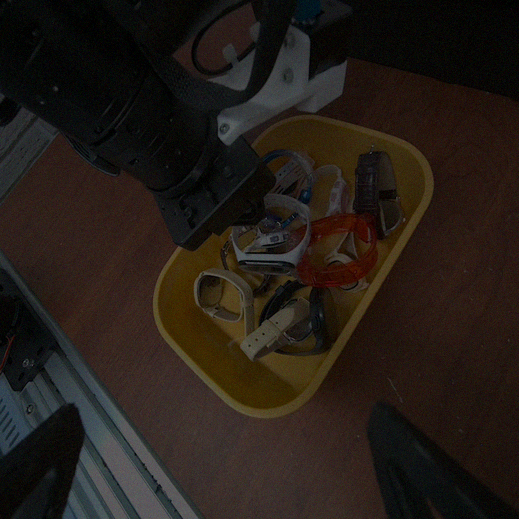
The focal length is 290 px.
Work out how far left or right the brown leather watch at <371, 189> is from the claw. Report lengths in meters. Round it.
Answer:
0.12 m right
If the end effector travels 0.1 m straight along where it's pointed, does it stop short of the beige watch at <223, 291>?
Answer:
Yep
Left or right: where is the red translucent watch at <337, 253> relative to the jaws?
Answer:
Right
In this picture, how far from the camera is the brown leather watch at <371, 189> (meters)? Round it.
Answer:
0.24 m
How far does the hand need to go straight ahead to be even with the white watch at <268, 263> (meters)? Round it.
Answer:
0.17 m
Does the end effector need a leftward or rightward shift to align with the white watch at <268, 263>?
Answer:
Right
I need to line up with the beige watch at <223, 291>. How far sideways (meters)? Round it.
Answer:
0.01 m left
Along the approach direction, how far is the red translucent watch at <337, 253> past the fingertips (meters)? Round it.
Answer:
0.17 m
